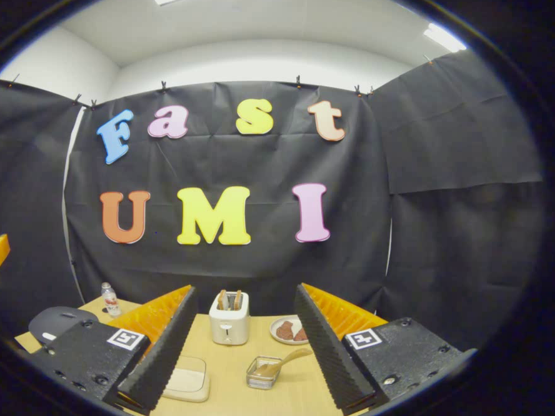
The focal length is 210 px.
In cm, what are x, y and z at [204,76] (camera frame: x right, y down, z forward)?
(-45.2, -104.7, 104.5)

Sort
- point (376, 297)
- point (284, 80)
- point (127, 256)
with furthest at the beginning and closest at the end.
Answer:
1. point (284, 80)
2. point (376, 297)
3. point (127, 256)

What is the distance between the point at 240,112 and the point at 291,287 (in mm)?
1084

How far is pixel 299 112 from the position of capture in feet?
3.45

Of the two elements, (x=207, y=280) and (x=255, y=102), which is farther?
(x=255, y=102)

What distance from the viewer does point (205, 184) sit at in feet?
3.09

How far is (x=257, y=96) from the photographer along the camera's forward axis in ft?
3.37

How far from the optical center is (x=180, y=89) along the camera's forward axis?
95.9 cm

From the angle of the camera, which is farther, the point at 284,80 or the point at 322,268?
the point at 284,80

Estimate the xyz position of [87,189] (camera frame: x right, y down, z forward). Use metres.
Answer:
(-1.059, -0.128, 0.755)

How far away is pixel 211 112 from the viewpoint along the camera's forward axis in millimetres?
971

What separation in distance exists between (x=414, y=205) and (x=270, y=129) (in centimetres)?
87.4

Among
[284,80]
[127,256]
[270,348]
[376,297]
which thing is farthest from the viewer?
[284,80]

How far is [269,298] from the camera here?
2.975ft

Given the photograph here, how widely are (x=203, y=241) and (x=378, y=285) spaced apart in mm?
992

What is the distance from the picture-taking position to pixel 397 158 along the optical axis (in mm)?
963

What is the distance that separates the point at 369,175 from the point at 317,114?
497 mm

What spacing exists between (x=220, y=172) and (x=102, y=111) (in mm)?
1032

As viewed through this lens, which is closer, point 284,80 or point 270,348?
point 270,348

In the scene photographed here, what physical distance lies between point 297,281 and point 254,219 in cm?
40.7

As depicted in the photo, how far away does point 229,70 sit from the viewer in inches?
42.22

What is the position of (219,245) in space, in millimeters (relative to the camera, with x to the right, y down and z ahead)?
(-269, 204, 909)

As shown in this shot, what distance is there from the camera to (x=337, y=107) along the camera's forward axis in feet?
3.57
